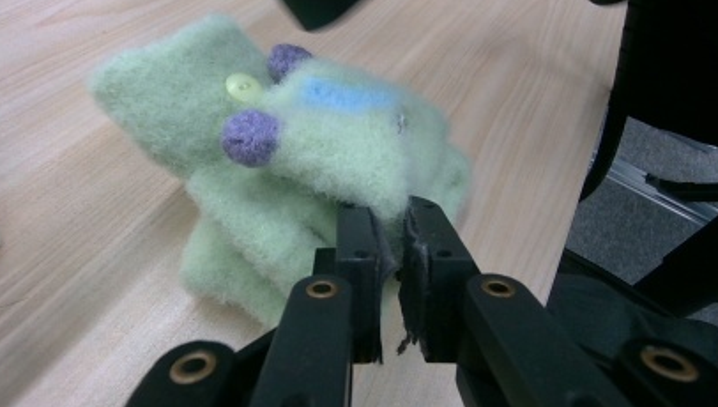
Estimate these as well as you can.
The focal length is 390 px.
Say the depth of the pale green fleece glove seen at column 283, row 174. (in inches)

about 3.5 inches

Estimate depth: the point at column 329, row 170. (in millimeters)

about 88 millimeters

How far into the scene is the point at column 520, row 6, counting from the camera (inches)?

about 10.6 inches

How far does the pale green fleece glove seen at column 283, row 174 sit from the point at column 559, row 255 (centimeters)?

about 13.2 centimeters

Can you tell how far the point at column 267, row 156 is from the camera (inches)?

about 3.3 inches

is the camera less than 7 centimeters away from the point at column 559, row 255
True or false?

false

